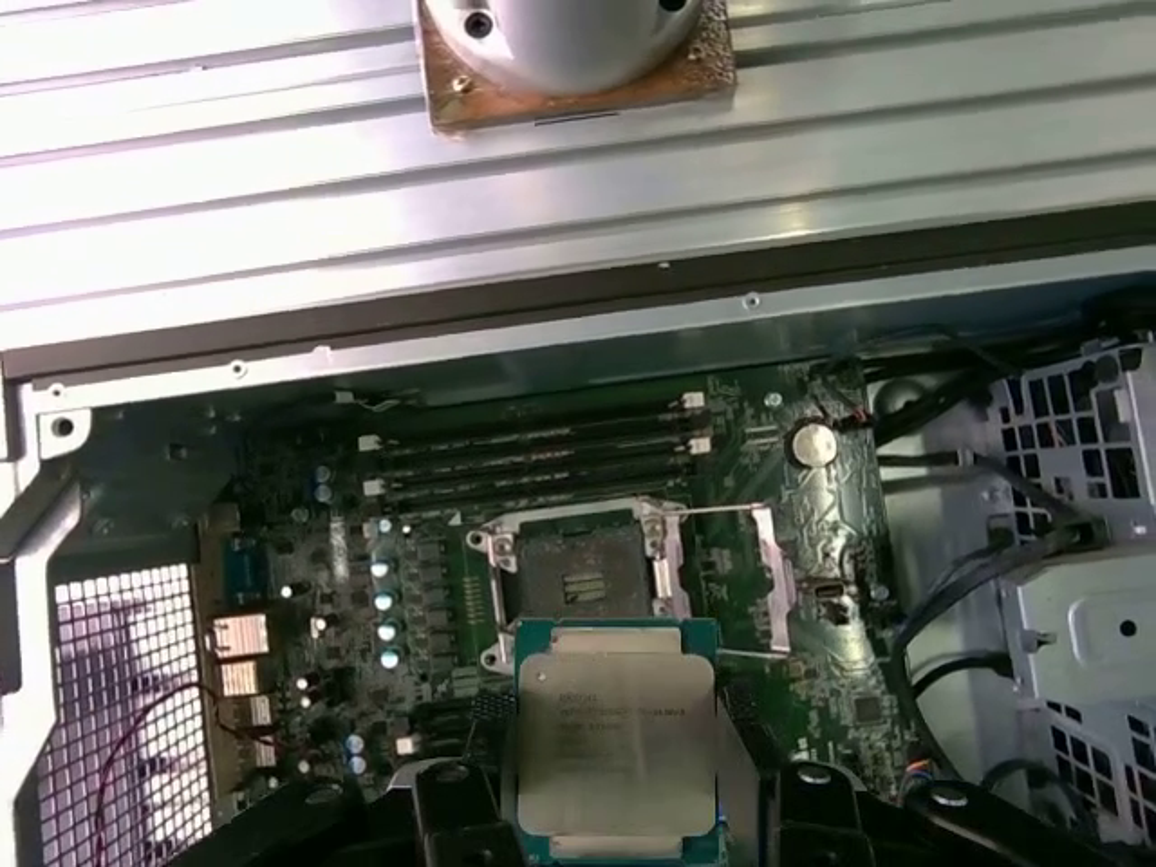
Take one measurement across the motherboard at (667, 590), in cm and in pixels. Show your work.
Real size ≈ 28.3 cm
Edges: (261, 615), (890, 577)
Apparent size = √((890 - 261)² + (615 - 577)²) = 630 px
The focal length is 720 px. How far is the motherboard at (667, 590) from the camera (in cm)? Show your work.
Distance = focal length · real size / apparent size = 720 · 28.3 / 630 = 32.3 cm
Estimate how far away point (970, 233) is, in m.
0.187
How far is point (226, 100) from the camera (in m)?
0.375
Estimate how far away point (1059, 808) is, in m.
0.327
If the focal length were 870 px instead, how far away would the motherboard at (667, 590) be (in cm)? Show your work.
Distance = focal length · real size / apparent size = 870 · 28.3 / 630 = 39.1 cm
